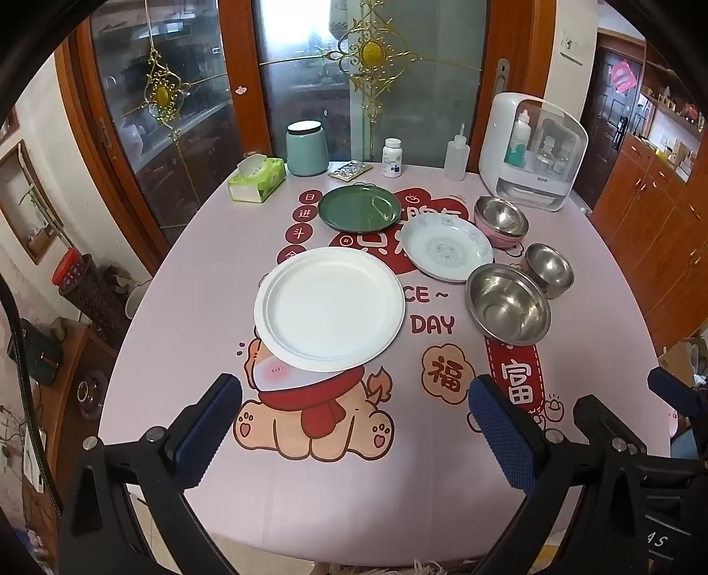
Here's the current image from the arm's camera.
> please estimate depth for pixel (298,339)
387 mm.
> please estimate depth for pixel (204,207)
614 mm.
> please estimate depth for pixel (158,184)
842 mm.
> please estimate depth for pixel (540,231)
544 mm.
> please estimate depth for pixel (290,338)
388 mm.
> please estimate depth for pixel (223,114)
639 mm.
